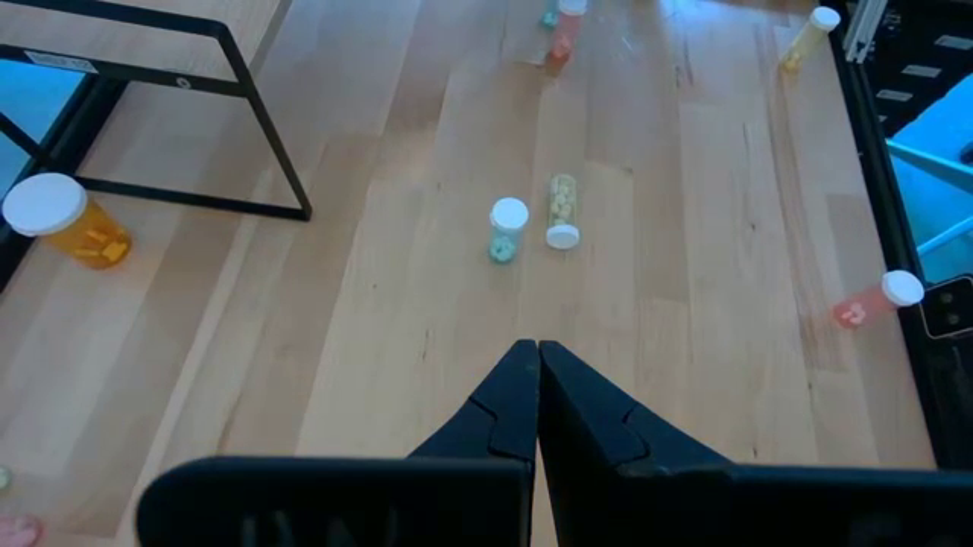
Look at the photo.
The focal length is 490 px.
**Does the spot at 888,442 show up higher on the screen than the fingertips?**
No.

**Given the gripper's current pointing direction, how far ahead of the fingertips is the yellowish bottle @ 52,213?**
Approximately 220 mm.

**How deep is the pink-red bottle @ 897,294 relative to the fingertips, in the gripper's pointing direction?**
Approximately 241 mm.

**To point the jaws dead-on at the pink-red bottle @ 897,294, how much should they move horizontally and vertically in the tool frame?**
Right by 292 mm, down by 78 mm.

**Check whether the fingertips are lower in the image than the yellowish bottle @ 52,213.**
Yes.

